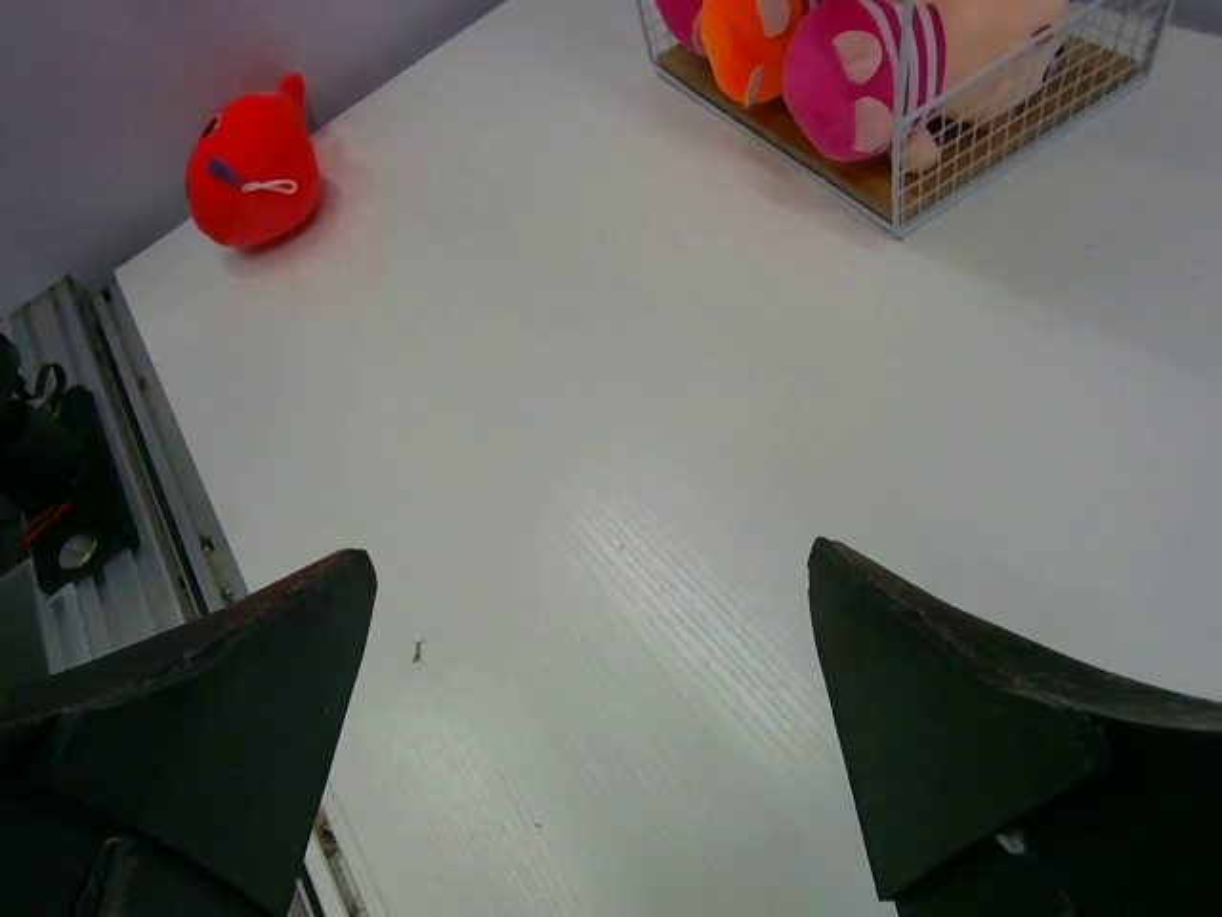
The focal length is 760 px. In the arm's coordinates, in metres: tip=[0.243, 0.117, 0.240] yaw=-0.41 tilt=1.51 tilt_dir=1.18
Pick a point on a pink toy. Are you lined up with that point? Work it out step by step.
Pink toy: pixel (842, 62)
Where the gripper would land, going straight down: (735, 802)
Error right in the image ≈ 0.110 m
Error up in the image ≈ 0.347 m
Image right, in the arm's axes = (cos(yaw), sin(yaw)) = (cos(-0.41), sin(-0.41)) = (0.917, -0.399)
Image up, in the arm's axes = (-sin(yaw), cos(yaw)) = (0.399, 0.917)
Move = error right · image right + error up · image up = 0.110 · (0.917, -0.399) + 0.347 · (0.399, 0.917) = (0.239, 0.274) m
New position = tip + move = (0.243, 0.117) + (0.239, 0.274) = (0.482, 0.391) m
Length of the move = √(0.239² + 0.274²) = 0.364 m
Lined up (within 0.02 m)? 0.364 ≥ 0.02, so no
